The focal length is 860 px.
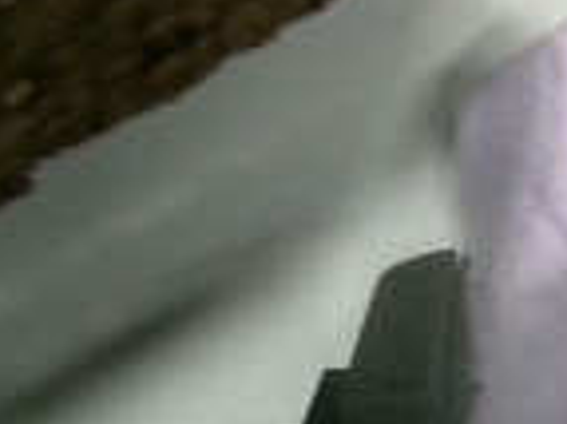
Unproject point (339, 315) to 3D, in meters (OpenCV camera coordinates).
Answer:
(0.008, 0.015, 0.122)

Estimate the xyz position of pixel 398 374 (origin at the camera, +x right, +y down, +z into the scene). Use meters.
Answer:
(0.010, 0.014, 0.072)

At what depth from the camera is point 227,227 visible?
0.415 feet

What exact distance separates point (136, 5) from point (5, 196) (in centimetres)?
3.1

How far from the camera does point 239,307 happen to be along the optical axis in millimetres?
122

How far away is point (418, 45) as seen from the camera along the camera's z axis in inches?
5.51

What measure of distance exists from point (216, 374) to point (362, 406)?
52mm

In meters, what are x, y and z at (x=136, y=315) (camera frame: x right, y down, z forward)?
(-0.019, 0.014, 0.121)

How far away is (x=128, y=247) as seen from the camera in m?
0.125

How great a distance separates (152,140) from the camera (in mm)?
131

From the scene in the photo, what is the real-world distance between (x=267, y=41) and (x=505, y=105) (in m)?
0.041

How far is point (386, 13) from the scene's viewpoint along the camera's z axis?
142mm

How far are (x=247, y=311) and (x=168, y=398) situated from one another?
0.015 metres

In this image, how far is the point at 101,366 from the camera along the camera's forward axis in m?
0.118

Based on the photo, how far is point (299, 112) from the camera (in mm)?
134

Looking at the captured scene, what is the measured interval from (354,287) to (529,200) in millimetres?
33

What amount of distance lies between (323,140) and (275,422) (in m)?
0.043

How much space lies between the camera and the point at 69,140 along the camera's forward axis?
0.122 m
